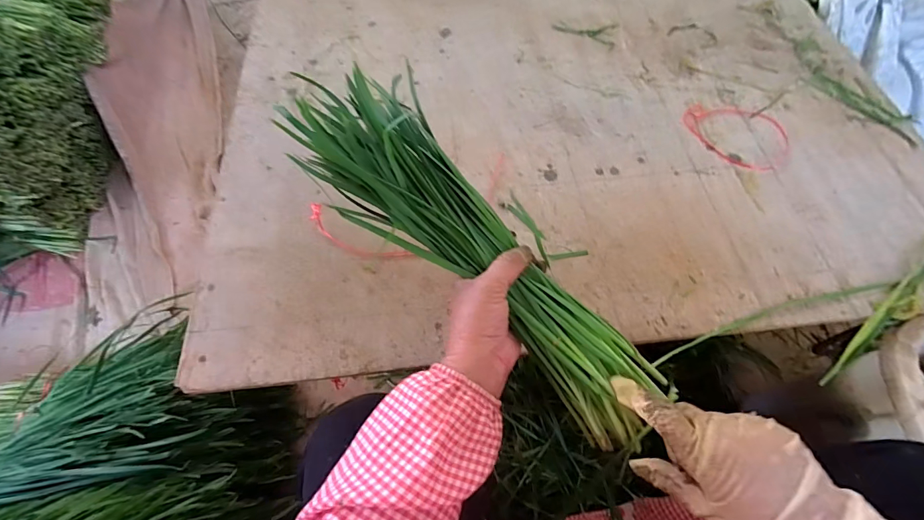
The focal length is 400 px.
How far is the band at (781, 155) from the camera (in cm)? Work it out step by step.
Edges: (683, 124), (790, 145)
Physical size ≈ 14.5 cm
Apparent size = √((790 - 683)² + (145 - 124)²) = 109 px
Distance from the camera = focal length · physical size / apparent size = 400 · 14.5 / 109 = 53.2 cm
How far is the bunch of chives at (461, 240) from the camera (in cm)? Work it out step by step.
Edges: (296, 72), (609, 451)
Physical size ≈ 41.0 cm
Apparent size = √((609 - 296)² + (451 - 72)²) = 492 px
Distance from the camera = focal length · physical size / apparent size = 400 · 41.0 / 492 = 33.3 cm
